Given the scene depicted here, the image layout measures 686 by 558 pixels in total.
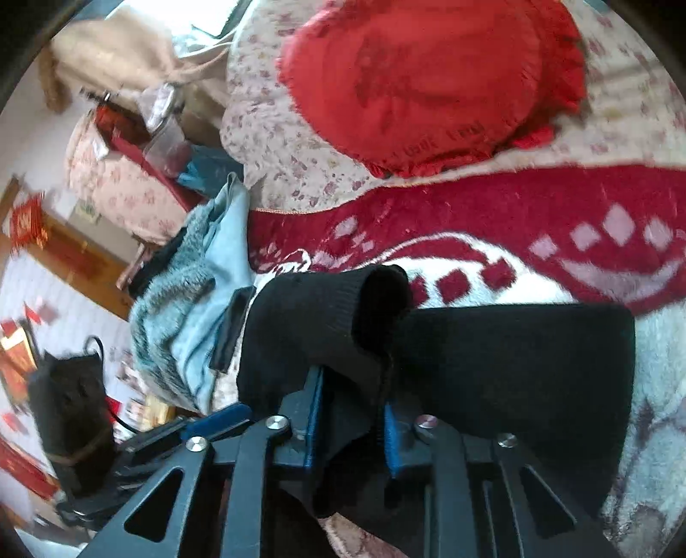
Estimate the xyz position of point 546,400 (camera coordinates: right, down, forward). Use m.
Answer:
(0.080, 0.038, 0.078)

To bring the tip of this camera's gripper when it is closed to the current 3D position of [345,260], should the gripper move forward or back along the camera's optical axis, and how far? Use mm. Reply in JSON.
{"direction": "forward", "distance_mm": 137}

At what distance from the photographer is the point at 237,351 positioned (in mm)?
385

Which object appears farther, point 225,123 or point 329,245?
point 225,123

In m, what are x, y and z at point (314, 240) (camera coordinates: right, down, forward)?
(-0.044, -0.091, 0.369)

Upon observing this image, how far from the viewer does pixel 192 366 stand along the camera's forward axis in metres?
0.429

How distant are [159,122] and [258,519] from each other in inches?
52.07

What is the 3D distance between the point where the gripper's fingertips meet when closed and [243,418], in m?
0.095

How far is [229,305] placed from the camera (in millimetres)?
475

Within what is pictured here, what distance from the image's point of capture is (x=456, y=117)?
0.716 feet

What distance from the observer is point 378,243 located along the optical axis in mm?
243

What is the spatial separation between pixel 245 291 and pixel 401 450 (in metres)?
0.443

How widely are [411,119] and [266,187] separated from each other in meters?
0.464

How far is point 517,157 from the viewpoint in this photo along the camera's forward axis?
214 mm

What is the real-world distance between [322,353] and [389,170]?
0.379 metres

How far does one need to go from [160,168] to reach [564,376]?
1.142 metres

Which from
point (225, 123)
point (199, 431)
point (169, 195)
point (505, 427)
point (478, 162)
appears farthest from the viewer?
point (169, 195)

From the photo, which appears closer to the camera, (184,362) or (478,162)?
(478,162)

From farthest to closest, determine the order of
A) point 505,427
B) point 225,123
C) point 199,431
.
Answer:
point 225,123, point 199,431, point 505,427

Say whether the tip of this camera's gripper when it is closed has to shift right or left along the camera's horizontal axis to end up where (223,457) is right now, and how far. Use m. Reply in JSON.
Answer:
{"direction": "left", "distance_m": 0.038}

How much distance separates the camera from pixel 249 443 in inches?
2.59

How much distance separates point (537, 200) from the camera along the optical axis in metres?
0.140

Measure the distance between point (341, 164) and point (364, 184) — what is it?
7.6cm

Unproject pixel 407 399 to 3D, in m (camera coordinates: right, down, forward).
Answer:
(0.022, 0.034, 0.089)

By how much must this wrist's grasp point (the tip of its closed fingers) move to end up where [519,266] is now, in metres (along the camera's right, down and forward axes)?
(0.103, -0.059, 0.002)

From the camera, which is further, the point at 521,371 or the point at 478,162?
the point at 478,162

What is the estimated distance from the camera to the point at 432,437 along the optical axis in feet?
0.225
